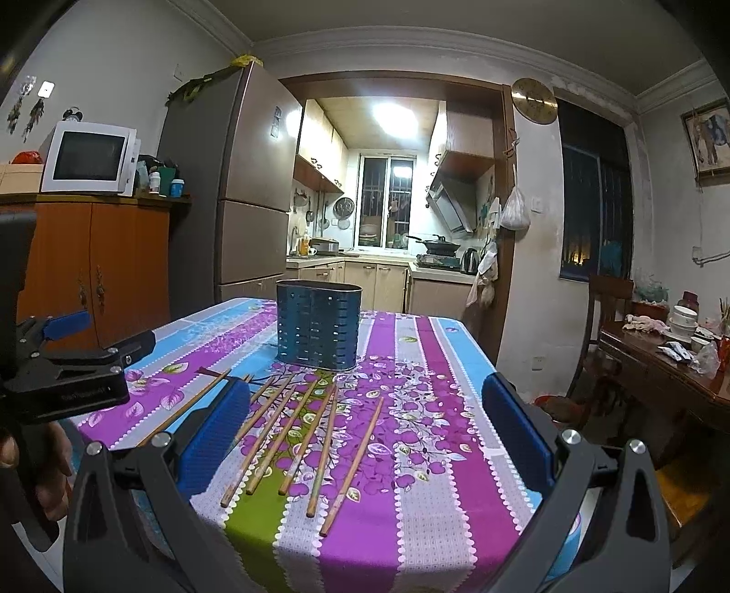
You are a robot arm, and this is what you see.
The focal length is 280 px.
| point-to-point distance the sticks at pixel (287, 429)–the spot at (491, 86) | 2035 millimeters |
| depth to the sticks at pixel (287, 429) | 297 millimeters |
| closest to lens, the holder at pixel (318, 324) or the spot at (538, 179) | the holder at pixel (318, 324) |
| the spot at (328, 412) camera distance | 347 millimeters |
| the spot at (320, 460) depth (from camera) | 253 millimeters |
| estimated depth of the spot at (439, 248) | 2413 millimeters |
